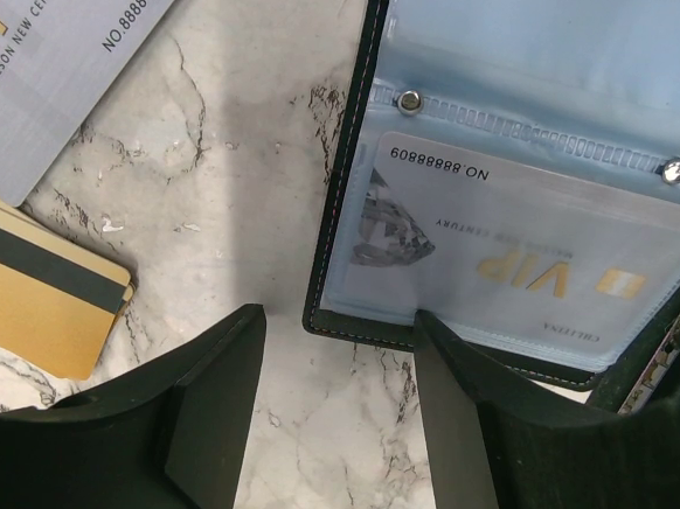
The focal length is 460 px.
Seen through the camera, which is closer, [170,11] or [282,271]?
[170,11]

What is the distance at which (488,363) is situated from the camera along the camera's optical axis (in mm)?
96

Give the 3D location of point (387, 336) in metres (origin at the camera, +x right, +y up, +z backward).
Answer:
(0.016, -0.027, -0.152)

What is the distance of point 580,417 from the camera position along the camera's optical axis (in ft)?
0.211

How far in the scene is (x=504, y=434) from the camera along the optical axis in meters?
0.060

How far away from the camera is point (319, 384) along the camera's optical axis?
0.557 feet

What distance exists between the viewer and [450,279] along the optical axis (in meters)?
0.134

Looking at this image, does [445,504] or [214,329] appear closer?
[445,504]

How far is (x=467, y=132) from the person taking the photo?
0.377 feet

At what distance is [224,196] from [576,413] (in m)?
0.107

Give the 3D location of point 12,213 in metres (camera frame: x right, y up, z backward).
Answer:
(-0.098, 0.012, -0.139)

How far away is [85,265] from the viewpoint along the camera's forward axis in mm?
146

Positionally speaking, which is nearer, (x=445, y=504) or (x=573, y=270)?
(x=445, y=504)

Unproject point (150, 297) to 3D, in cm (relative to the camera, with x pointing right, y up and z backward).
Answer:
(-6.4, -1.4, -15.5)

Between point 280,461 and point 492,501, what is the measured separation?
0.144 meters

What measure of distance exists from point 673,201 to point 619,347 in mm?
48

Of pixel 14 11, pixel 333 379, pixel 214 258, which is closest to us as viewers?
pixel 14 11

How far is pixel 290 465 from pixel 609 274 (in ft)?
0.471

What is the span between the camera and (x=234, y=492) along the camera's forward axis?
0.118 m

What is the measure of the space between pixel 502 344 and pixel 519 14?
95mm

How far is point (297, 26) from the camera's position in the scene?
11.5 cm

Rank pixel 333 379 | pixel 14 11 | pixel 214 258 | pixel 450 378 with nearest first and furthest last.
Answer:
pixel 450 378 < pixel 14 11 < pixel 214 258 < pixel 333 379
